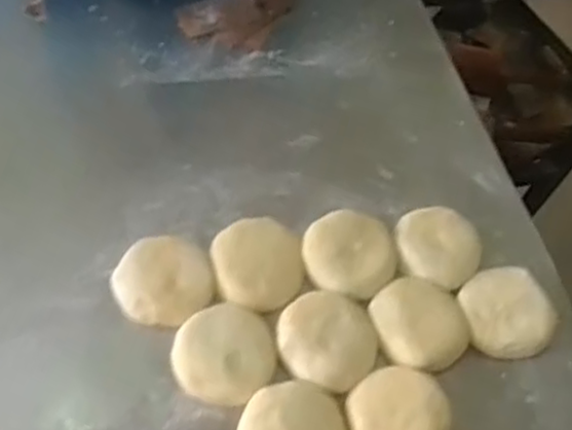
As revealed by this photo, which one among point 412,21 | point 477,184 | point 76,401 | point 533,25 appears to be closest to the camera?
point 76,401

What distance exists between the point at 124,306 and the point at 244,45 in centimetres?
22.4

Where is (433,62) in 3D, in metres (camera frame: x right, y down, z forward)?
(0.111, -0.115, 0.567)

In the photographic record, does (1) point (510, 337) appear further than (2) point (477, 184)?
No

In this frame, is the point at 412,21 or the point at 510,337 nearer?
the point at 510,337

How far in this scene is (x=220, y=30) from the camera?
1.824ft

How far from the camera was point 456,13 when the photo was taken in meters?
1.171

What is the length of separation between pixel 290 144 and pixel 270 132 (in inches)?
0.65

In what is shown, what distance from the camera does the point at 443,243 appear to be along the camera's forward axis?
46.9 centimetres

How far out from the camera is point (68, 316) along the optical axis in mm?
439

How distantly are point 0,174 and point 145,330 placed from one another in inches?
6.02

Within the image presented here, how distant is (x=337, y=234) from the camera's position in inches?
18.19

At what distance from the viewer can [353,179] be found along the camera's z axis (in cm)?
50.6

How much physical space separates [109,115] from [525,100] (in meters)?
0.761

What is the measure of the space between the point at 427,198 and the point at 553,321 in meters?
0.111

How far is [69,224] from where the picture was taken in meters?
0.471

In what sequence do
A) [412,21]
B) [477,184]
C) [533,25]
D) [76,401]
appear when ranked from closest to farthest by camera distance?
[76,401]
[477,184]
[412,21]
[533,25]

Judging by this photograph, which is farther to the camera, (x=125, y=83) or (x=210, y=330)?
(x=125, y=83)

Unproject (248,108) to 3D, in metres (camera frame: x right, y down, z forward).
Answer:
(-0.027, -0.075, 0.528)

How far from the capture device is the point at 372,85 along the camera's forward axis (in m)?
0.551

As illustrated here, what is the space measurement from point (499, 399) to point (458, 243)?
96 millimetres

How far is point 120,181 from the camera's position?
48.8 cm

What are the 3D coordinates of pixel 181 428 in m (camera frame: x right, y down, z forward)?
(-0.058, 0.119, 0.414)
